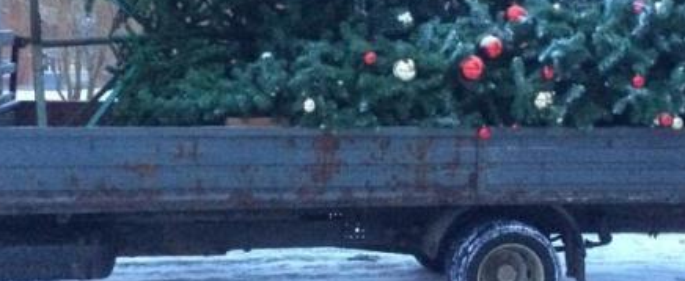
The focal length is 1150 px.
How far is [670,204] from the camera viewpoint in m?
6.72

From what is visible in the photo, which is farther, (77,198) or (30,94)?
(30,94)

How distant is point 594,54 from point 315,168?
5.89 feet

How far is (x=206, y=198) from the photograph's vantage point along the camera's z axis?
20.7 ft

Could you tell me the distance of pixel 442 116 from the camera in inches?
256

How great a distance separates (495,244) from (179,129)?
1961 millimetres

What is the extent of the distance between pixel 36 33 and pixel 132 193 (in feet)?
3.89

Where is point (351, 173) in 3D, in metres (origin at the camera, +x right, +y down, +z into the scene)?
(0.05, 0.18, 6.39)

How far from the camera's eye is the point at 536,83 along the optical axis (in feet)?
21.5

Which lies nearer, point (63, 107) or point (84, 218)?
point (84, 218)

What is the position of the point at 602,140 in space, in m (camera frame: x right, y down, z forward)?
(1.49, 0.00, 6.52)

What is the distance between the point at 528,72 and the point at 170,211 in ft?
7.28

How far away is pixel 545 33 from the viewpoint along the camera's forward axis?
266 inches

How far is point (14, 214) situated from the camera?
20.8ft

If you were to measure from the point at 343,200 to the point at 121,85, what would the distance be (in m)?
1.71

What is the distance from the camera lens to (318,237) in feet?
22.7

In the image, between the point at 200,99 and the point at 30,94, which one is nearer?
the point at 200,99

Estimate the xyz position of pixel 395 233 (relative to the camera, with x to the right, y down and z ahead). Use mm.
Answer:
(322, 564, 7050)

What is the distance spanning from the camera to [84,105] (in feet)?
26.4

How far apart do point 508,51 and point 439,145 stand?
0.81m

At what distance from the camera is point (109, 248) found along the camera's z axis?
676cm
